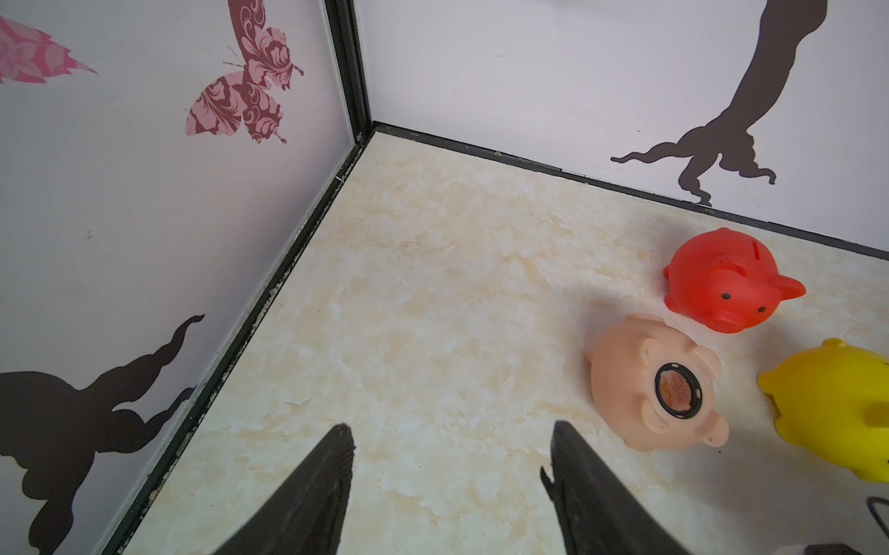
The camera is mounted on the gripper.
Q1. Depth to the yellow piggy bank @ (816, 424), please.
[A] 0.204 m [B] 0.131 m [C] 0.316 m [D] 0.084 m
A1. [C] 0.316 m

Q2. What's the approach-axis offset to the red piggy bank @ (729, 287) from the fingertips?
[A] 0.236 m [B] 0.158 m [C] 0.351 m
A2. [A] 0.236 m

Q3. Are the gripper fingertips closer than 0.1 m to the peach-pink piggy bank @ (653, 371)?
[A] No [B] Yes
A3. [A] No

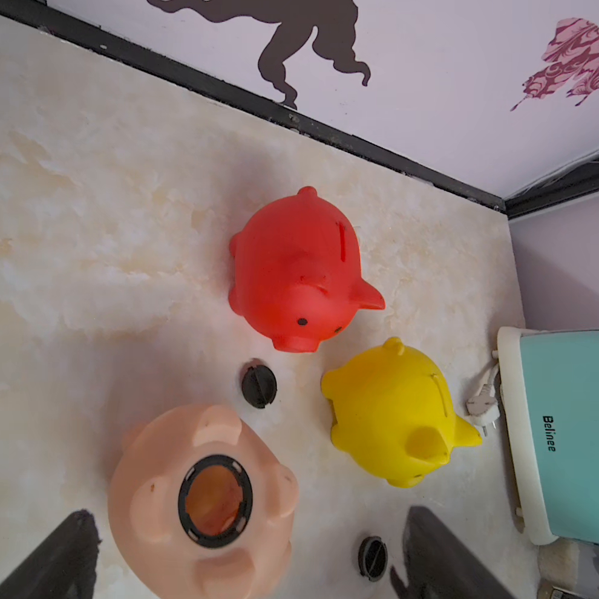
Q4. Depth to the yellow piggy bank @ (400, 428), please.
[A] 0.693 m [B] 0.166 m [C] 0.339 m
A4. [C] 0.339 m

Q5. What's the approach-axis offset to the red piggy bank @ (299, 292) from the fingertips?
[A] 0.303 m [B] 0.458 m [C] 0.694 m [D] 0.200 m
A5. [D] 0.200 m

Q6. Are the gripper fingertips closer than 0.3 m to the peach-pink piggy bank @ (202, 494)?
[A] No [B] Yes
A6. [B] Yes

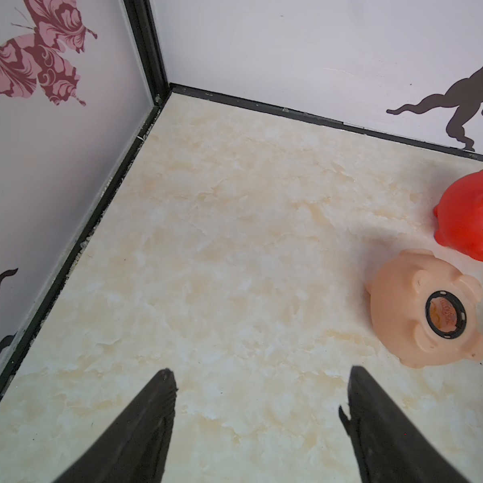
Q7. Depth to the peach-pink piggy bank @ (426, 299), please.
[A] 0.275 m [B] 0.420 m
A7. [A] 0.275 m

